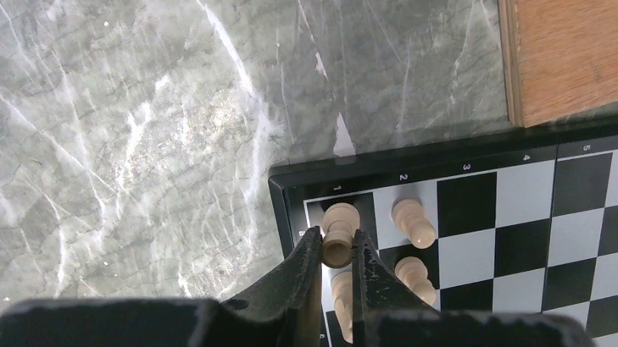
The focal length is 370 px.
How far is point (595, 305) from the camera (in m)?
0.23
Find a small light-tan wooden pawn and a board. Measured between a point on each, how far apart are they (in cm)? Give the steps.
Small light-tan wooden pawn: pixel (411, 271), depth ≈ 18.1 cm
Board: pixel (570, 212), depth ≈ 19.7 cm
Offset across the image ≈ 9.3 cm
Depth offset = 19.7 - 18.1 = 1.6 cm
Straight-line distance = sqrt(offset across the image^2 + depth offset^2) = sqrt(9.3^2 + 1.6^2) = 9.4 cm
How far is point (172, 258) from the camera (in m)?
0.19
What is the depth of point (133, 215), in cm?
17.5
